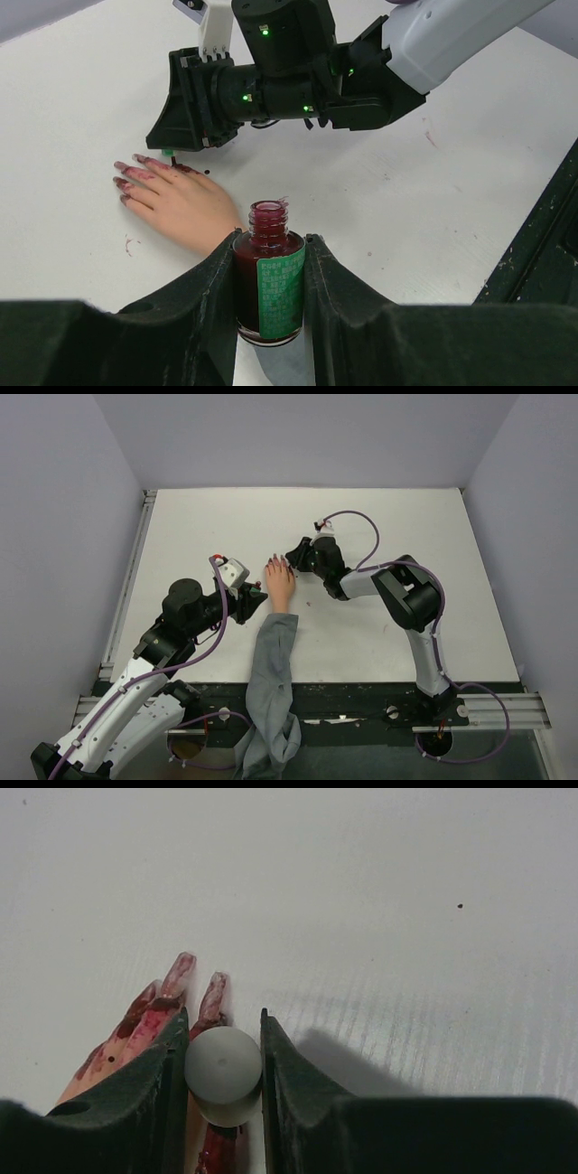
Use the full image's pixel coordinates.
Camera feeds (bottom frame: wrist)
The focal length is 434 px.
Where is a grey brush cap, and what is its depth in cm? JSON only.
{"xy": [222, 1073], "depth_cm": 12.1}
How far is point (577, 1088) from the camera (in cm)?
11.5
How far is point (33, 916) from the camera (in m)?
0.282
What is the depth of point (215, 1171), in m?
0.152
